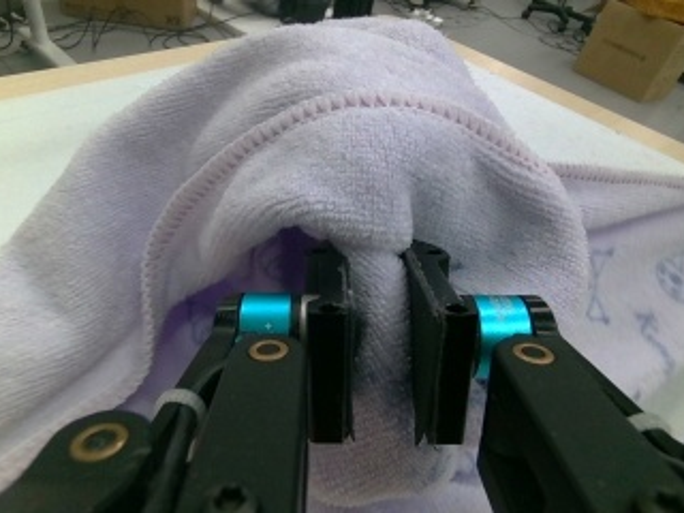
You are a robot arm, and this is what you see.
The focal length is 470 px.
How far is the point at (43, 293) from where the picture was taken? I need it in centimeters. Estimated at 10.9 centimeters.
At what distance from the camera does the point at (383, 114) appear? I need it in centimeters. It's 9.5 centimeters away.
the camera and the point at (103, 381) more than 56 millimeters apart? Yes
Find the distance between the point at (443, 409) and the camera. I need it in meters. 0.079 meters, roughly.
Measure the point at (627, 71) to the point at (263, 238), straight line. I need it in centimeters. Looks like 280.0 centimeters.
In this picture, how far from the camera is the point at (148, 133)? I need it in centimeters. About 11.9 centimeters.
